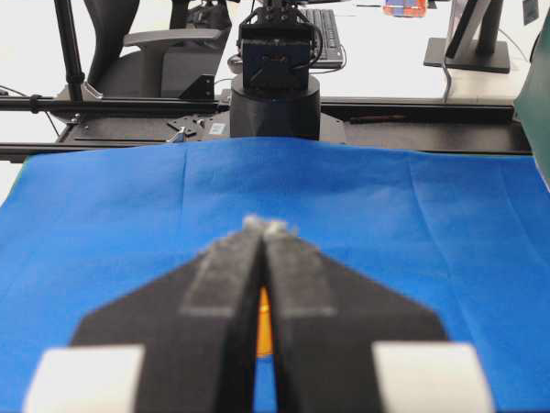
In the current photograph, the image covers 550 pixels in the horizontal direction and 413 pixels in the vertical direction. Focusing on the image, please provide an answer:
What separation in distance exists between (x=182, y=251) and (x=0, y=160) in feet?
1.223

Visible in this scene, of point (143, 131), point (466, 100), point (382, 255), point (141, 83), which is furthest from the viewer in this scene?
point (141, 83)

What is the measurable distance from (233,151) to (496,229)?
13.45 inches

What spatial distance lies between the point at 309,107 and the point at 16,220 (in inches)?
15.21

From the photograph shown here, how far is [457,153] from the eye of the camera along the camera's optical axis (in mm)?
870

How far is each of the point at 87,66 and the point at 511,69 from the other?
1.063 meters

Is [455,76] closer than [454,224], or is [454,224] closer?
[454,224]

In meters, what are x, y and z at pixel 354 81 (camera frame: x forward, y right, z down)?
(1.147, 0.152, -0.240)

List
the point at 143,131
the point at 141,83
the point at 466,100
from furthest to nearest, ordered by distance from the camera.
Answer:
1. the point at 141,83
2. the point at 466,100
3. the point at 143,131

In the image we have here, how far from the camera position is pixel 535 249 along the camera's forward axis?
65.0 cm

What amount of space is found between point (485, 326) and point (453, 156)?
1.075 ft

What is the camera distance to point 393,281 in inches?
23.79

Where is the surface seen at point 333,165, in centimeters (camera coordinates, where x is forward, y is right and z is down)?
(78.0, 7.6, -5.3)

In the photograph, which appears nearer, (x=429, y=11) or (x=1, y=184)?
(x=1, y=184)

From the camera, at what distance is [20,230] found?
0.676 metres

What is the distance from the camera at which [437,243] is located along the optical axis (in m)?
0.658

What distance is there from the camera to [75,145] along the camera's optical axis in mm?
866

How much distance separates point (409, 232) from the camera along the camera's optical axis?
67.7 cm

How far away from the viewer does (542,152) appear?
742mm

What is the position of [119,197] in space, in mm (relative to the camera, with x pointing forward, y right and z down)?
(741, -194, -11)

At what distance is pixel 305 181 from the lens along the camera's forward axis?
75.6 centimetres

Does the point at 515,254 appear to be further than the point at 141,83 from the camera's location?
No

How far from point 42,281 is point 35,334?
0.258 feet
